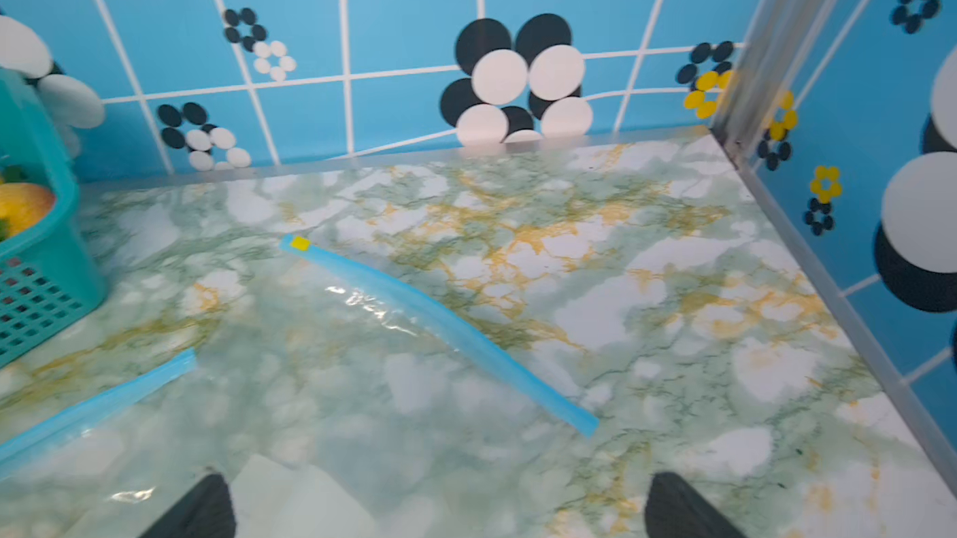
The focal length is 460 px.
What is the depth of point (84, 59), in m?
0.411
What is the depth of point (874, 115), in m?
0.341
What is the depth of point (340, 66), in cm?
43.2
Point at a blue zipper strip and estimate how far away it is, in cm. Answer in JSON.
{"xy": [449, 326], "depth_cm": 34.6}
